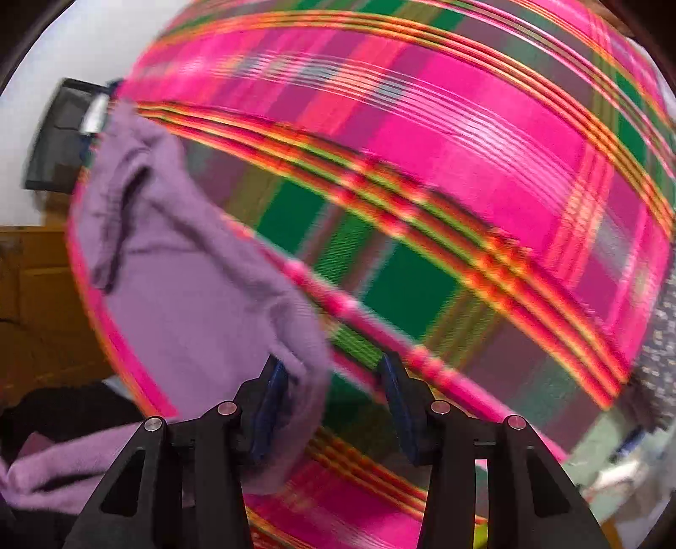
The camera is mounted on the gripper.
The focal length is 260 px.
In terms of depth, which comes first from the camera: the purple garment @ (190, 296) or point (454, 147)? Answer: point (454, 147)
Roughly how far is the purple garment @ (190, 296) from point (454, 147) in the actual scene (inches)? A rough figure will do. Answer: 7 inches
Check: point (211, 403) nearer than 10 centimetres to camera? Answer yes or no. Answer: no
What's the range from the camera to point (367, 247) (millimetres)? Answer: 130 millimetres
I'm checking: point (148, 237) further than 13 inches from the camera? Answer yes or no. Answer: no
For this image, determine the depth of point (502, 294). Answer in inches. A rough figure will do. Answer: 4 inches
